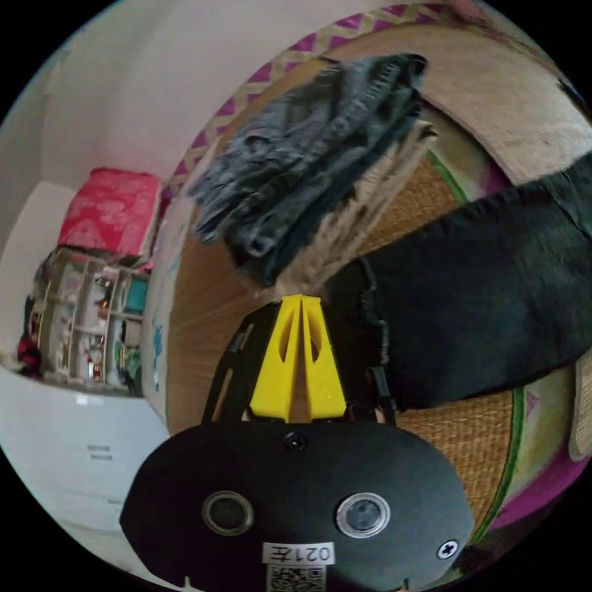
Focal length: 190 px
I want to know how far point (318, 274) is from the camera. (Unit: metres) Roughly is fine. About 0.27 m from the camera.
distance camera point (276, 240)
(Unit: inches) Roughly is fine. That's 9 in.
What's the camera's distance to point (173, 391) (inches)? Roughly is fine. The depth is 27 in.
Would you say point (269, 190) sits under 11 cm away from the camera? no
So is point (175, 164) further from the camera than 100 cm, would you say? yes
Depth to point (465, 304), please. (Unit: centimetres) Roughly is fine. I'd estimate 15 cm.
